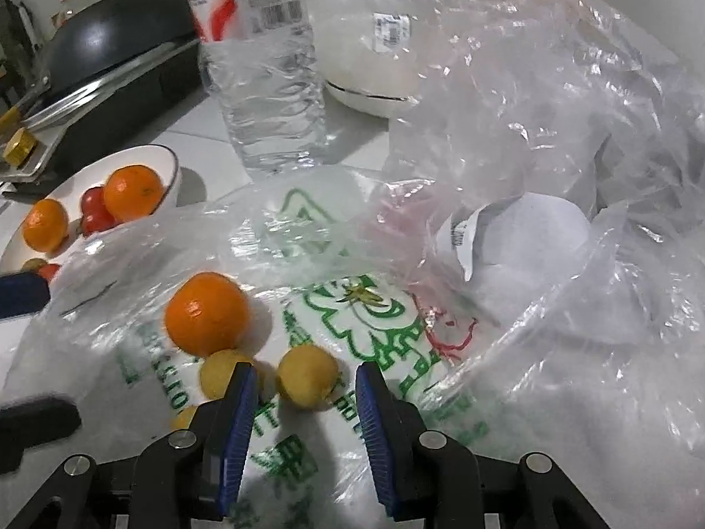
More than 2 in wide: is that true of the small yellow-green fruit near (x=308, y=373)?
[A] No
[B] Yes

A

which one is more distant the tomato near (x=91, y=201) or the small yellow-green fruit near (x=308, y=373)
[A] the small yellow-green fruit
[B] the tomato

B

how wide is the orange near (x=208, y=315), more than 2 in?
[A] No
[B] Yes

A

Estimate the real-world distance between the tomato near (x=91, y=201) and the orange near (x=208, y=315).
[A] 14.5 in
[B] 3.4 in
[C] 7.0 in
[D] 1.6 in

C

